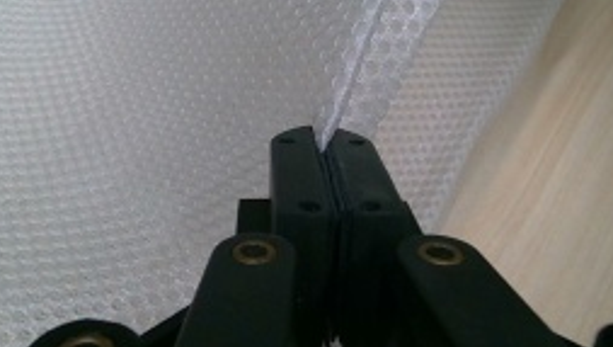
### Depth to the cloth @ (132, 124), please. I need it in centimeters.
17.8

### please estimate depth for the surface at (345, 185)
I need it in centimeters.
9.4

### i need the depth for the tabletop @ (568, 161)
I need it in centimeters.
19.7

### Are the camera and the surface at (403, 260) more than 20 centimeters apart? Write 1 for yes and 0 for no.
0

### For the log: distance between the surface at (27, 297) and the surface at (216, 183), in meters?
0.065

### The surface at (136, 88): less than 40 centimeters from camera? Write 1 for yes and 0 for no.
1

